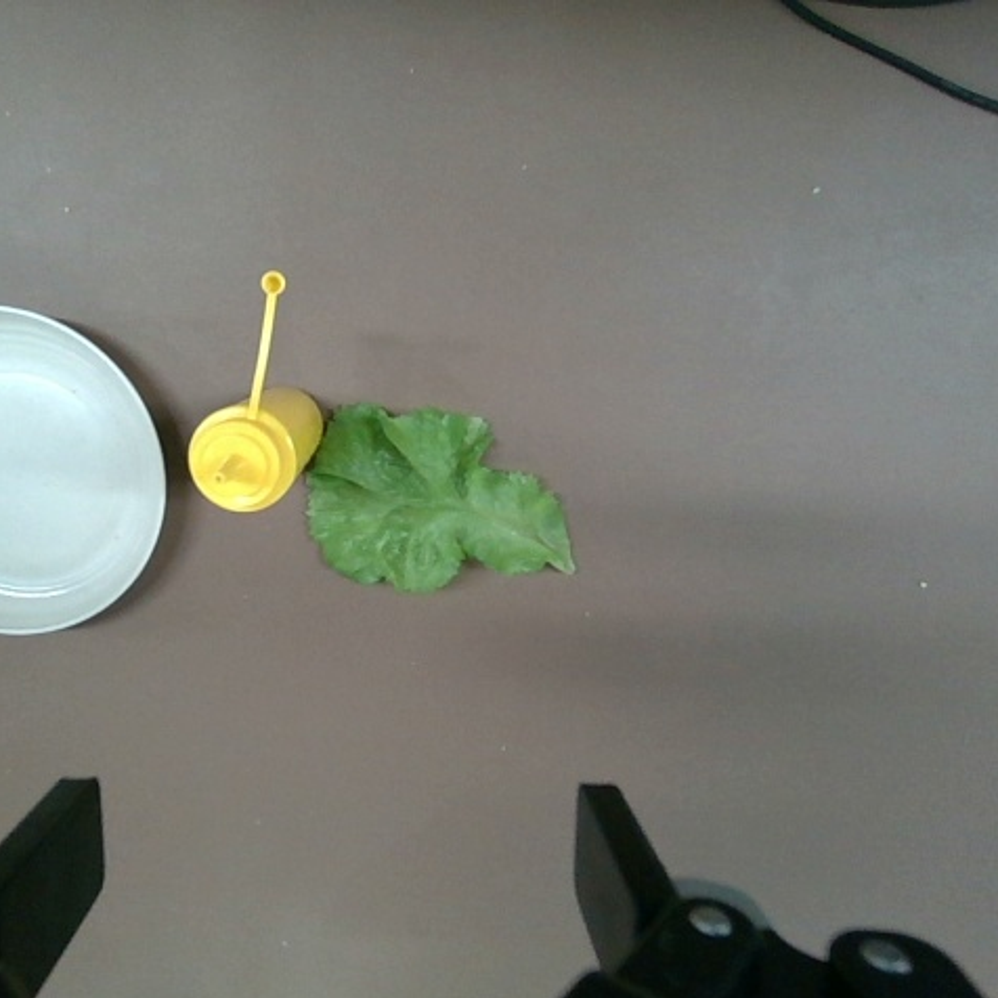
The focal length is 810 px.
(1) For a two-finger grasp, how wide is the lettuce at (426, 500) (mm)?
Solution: Best guess: 104 millimeters.
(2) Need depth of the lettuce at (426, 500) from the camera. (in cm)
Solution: Roughly 49.0 centimeters.
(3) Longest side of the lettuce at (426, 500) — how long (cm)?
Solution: 15.3 centimeters end to end.
